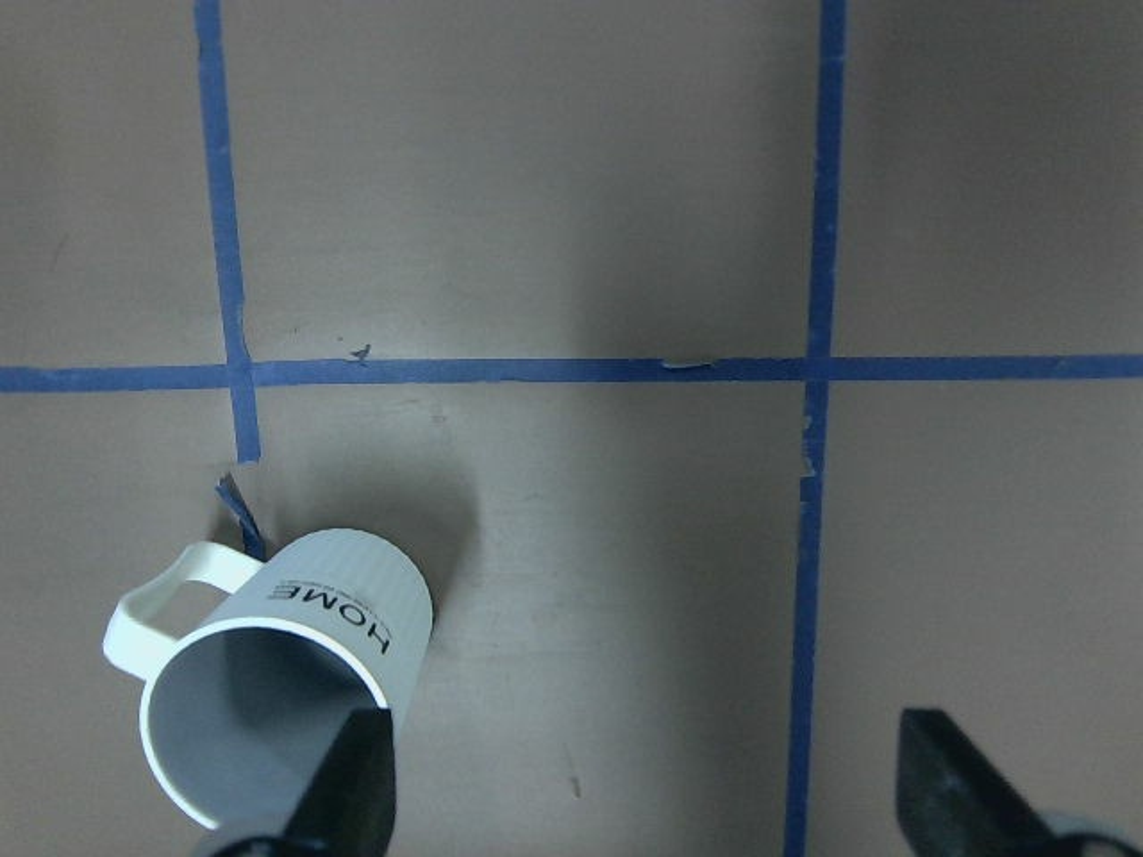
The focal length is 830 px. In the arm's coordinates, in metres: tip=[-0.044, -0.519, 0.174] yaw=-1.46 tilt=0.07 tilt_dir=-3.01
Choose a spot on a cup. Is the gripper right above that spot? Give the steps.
Cup: pixel (263, 695)
Going straight down, the gripper lands at: (607, 482)
Error right in the picture ~ -0.142 m
Error up in the picture ~ -0.078 m
Picture right, in the arm's axes = (cos(yaw), sin(yaw)) = (cos(-1.46), sin(-1.46)) = (0.111, -0.994)
Picture up, in the arm's axes = (-sin(yaw), cos(yaw)) = (0.994, 0.111)
Move = error right * picture right + error up * picture up = -0.142 * (0.111, -0.994) + (-0.078) * (0.994, 0.111) = (-0.093, 0.132) m
New position = tip + move = (-0.044, -0.519) + (-0.093, 0.132) = (-0.137, -0.387) m
Distance to move = sqrt((-0.093)**2 + 0.132**2) = 0.161 m
Lined up (within 0.02 m)? 0.161 >= 0.02, so no
